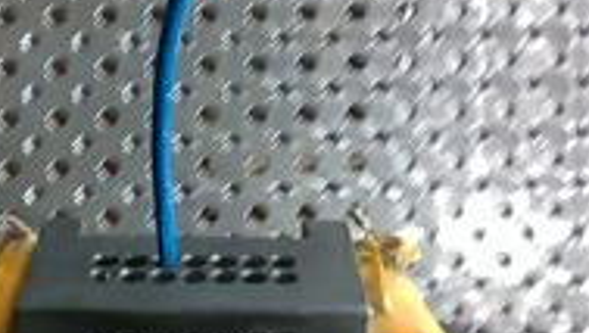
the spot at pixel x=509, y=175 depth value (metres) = 0.409
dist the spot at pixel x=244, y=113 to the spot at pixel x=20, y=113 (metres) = 0.093
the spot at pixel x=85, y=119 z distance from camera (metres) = 0.384
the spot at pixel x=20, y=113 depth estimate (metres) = 0.381
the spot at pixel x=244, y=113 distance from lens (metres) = 0.391
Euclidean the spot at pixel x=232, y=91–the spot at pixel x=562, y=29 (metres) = 0.139
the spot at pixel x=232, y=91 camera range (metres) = 0.393
